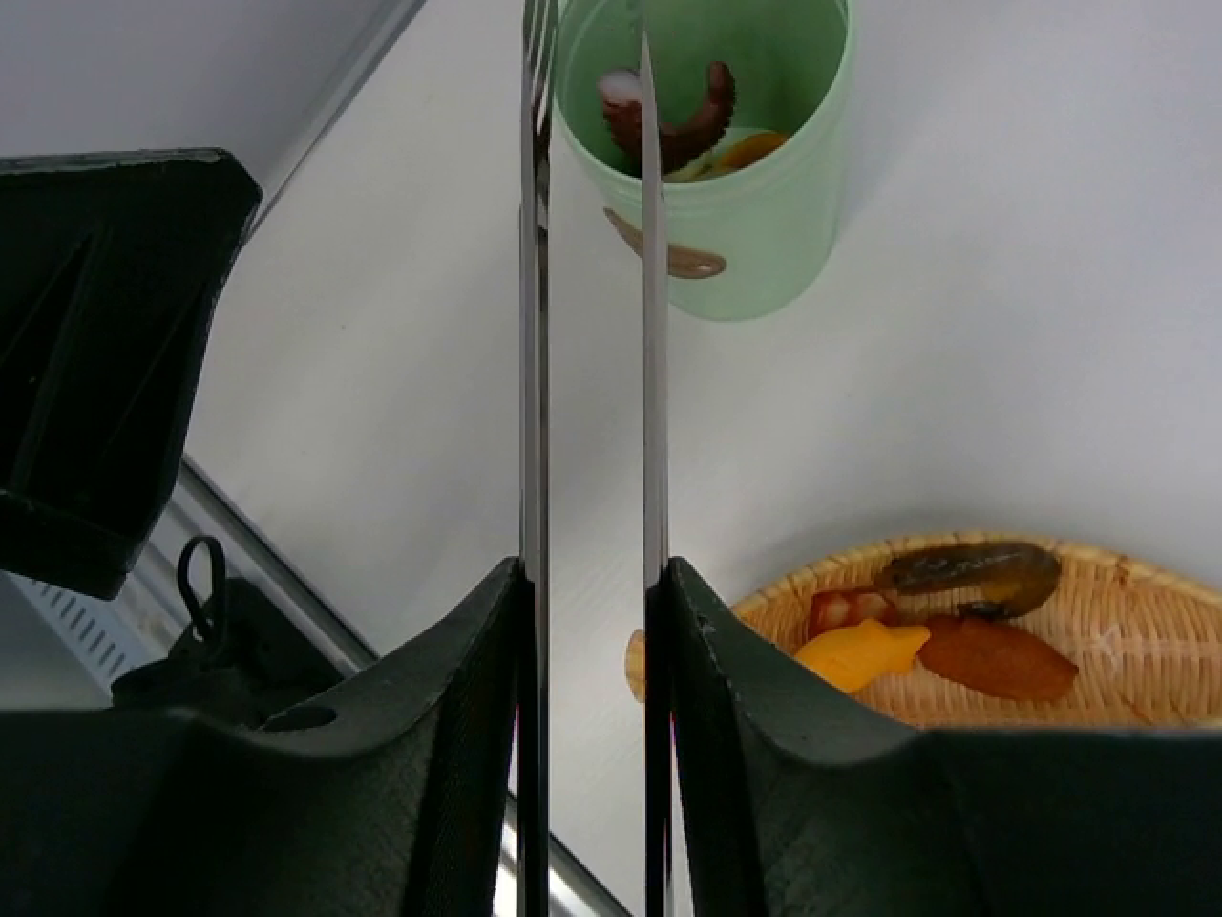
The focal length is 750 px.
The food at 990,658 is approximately 1.3 in in width.
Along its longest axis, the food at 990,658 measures 2.5 in.
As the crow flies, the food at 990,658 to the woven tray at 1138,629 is 2.5 in.
